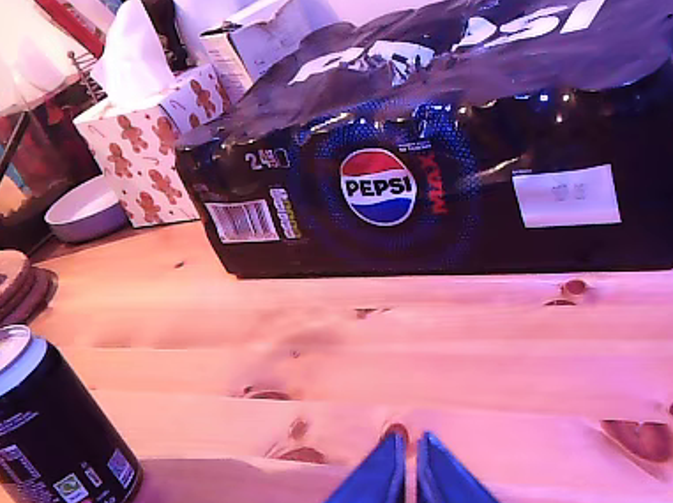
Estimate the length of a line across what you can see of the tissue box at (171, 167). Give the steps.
True span ~ 12.6 cm
Opposite edges: (146, 98), (191, 219)
Apparent span = sqrt((191 - 146)**2 + (219 - 98)**2) = 129 px
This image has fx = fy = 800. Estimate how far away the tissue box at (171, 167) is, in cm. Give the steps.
Distance = focal length * true span / apparent span = 800 * 12.6 / 129 = 78.1 cm
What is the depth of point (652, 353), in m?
0.426
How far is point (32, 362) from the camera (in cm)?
42.4
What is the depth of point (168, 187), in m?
0.792
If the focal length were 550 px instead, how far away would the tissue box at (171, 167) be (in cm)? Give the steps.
Distance = focal length * true span / apparent span = 550 * 12.6 / 129 = 53.7 cm
